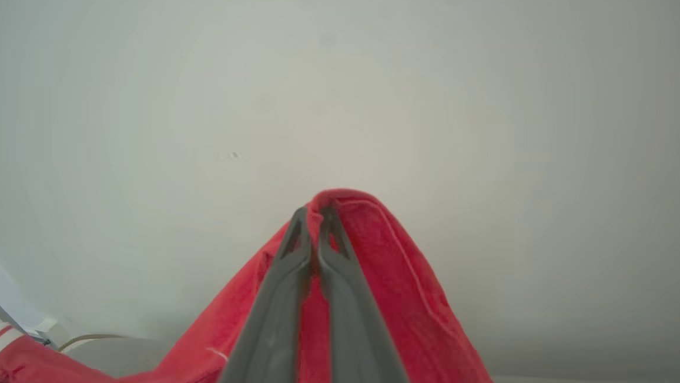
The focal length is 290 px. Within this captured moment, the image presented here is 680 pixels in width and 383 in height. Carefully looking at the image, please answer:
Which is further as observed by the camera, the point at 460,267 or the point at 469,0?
the point at 460,267

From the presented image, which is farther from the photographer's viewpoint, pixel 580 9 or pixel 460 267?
pixel 460 267

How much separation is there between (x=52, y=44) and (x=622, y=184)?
2.076 ft

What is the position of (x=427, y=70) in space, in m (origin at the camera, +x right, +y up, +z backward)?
(0.077, 0.107, -0.257)

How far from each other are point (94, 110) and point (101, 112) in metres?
0.011

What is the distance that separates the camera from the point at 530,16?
225 mm

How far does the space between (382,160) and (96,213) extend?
442 mm

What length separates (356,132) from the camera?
293 millimetres

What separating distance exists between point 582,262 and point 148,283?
0.610m

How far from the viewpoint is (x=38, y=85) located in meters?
0.341

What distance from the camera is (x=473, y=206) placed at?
0.308 metres

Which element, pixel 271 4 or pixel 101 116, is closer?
pixel 271 4

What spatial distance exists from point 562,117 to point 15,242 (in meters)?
0.881

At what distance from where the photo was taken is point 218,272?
1.401 feet

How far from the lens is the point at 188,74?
0.297 meters

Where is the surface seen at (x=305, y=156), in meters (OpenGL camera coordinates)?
(-0.038, 0.038, -0.315)

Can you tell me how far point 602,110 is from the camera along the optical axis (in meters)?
0.246

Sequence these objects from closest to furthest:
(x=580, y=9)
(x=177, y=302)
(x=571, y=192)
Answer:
(x=580, y=9) → (x=571, y=192) → (x=177, y=302)

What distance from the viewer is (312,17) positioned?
0.254 m

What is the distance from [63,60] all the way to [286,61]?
0.949 feet

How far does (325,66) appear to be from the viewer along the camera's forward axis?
0.270m

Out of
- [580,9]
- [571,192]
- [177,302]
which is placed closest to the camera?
[580,9]

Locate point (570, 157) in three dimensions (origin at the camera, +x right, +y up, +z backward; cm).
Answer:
(21.1, 3.1, -26.8)
